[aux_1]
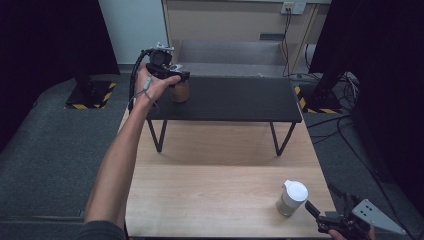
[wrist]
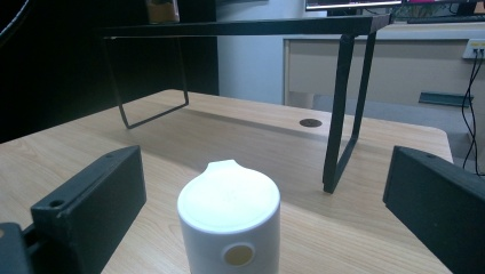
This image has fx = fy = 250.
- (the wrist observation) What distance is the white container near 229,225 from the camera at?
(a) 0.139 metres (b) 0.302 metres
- (a) 0.139 metres
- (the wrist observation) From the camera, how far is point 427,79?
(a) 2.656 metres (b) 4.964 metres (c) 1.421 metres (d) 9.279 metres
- (c) 1.421 metres
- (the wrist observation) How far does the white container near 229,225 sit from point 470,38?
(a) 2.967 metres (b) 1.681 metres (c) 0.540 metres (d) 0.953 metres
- (b) 1.681 metres
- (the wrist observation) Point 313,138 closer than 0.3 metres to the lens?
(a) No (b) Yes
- (a) No
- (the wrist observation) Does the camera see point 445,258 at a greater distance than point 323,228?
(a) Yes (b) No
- (b) No
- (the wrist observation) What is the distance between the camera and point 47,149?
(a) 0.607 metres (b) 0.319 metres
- (a) 0.607 metres
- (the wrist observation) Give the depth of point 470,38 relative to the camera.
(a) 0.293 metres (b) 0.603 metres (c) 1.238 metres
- (c) 1.238 metres
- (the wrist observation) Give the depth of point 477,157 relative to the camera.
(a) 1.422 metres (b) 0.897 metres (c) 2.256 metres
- (a) 1.422 metres
